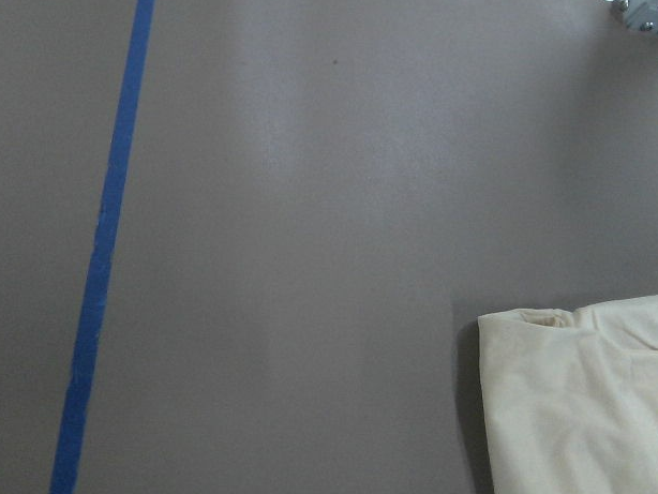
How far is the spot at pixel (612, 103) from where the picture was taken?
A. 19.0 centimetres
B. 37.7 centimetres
B
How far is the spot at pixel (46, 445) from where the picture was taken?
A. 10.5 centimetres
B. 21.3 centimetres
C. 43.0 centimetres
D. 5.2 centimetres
B
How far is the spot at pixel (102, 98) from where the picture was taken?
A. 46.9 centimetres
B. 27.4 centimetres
B
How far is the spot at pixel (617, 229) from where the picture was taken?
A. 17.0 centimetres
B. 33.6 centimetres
B
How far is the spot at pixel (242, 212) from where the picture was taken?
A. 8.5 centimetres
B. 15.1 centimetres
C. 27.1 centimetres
C
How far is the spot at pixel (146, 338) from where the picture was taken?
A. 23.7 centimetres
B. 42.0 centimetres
A
